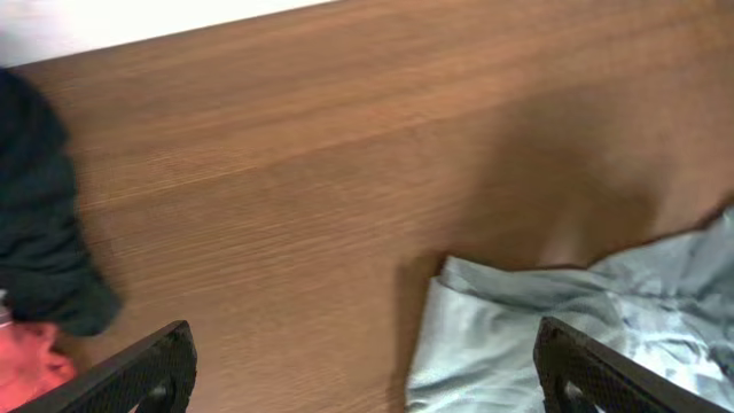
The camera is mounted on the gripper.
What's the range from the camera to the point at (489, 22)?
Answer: About 15.8 inches
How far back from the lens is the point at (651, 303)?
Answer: About 15.2 inches
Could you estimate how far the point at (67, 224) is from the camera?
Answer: About 12.5 inches
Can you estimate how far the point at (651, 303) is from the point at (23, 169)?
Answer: About 23.7 inches
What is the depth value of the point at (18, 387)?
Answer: About 11.0 inches
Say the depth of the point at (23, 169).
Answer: About 11.9 inches
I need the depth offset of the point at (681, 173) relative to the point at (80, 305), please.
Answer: About 4.1 inches
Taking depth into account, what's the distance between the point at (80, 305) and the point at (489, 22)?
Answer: About 18.9 inches
